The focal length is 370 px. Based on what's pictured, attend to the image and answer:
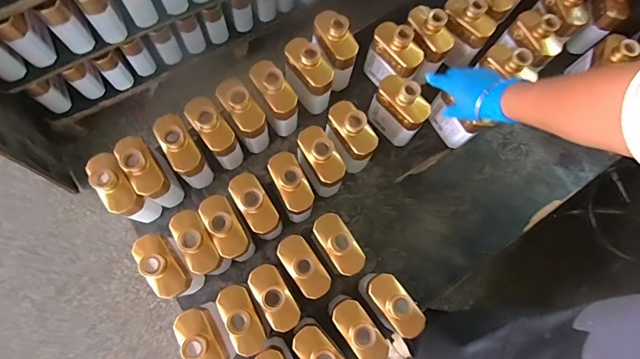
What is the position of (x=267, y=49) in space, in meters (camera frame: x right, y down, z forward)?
(-0.176, -0.433, 1.259)

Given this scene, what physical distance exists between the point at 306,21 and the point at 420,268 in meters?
0.844

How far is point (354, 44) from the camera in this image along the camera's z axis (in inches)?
29.83

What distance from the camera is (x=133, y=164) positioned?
65.7 centimetres

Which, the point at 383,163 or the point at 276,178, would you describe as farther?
the point at 383,163

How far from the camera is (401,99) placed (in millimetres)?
713

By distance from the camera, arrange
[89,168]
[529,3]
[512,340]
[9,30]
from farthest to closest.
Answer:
[529,3] > [9,30] > [89,168] > [512,340]

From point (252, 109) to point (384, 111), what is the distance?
268 millimetres

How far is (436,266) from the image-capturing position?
79.2 centimetres

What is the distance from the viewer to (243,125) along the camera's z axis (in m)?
0.707

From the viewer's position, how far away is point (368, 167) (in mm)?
828

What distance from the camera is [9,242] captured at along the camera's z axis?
1058 mm

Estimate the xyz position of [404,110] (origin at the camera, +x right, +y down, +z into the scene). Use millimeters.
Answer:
(164, -132, 725)

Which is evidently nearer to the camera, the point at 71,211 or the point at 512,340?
the point at 512,340

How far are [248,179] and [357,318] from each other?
0.304m

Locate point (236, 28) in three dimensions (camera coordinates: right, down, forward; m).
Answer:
(-0.239, -0.433, 1.084)

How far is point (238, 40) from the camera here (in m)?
1.110

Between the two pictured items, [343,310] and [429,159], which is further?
[429,159]

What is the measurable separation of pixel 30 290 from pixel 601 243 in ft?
5.196

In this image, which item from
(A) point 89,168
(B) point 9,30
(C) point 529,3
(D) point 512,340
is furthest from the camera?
(C) point 529,3

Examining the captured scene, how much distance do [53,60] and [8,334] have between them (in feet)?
2.428

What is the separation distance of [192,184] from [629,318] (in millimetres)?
718

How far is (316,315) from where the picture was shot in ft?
2.463
